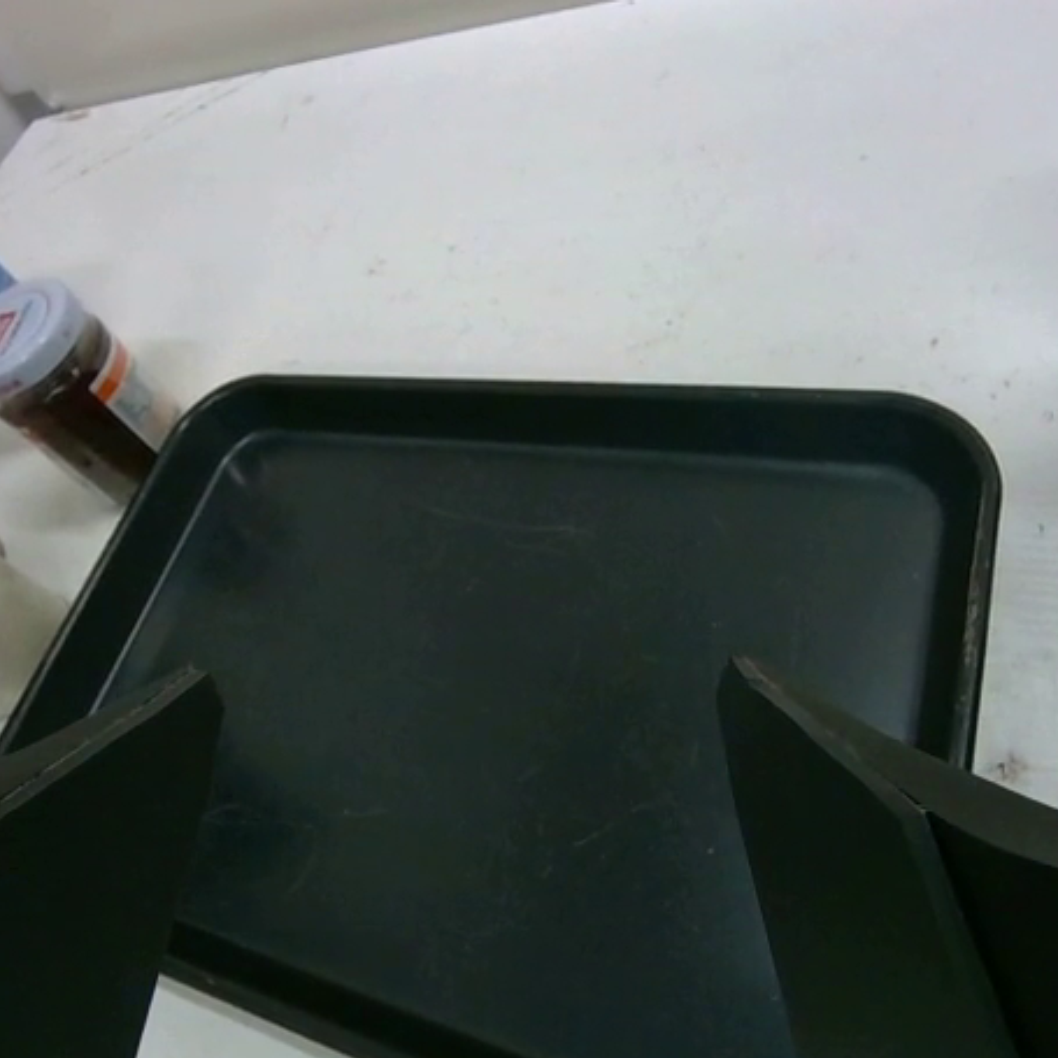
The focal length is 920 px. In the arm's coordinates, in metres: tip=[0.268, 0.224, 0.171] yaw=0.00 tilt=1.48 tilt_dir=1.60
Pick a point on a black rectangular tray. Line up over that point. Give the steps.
Black rectangular tray: pixel (463, 603)
Spot straight below the gripper: (667, 908)
Offset right in the image ≈ -0.063 m
Offset up in the image ≈ 0.118 m
Image right, in the arm's axes = (cos(yaw), sin(yaw)) = (cos(0.00), sin(0.00)) = (1.000, 0.000)
Image up, in the arm's axes = (-sin(yaw), cos(yaw)) = (0.000, 1.000)
Move = offset right × image right + offset up × image up = -0.063 × (1.000, 0.000) + 0.118 × (0.000, 1.000) = (-0.063, 0.118) m
New position = tip + move = (0.268, 0.224) + (-0.063, 0.118) = (0.205, 0.342) m
Length of the move = √((-0.063)² + 0.118²) = 0.134 m
Lined up before moving (within 0.02 m)? 0.134 ≥ 0.02, so no
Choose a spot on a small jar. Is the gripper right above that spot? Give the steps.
Small jar: pixel (36, 354)
Spot straight below the gripper: (667, 908)
Offset right in the image ≈ -0.210 m
Offset up in the image ≈ 0.213 m
Image right, in the arm's axes = (cos(yaw), sin(yaw)) = (cos(0.00), sin(0.00)) = (1.000, 0.000)
Image up, in the arm's axes = (-sin(yaw), cos(yaw)) = (0.000, 1.000)
Move = offset right × image right + offset up × image up = -0.210 × (1.000, 0.000) + 0.213 × (0.000, 1.000) = (-0.210, 0.213) m
New position = tip + move = (0.268, 0.224) + (-0.210, 0.213) = (0.058, 0.437) m
Length of the move = √((-0.210)² + 0.213²) = 0.299 m
Lined up (within 0.02 m)? 0.299 ≥ 0.02, so no
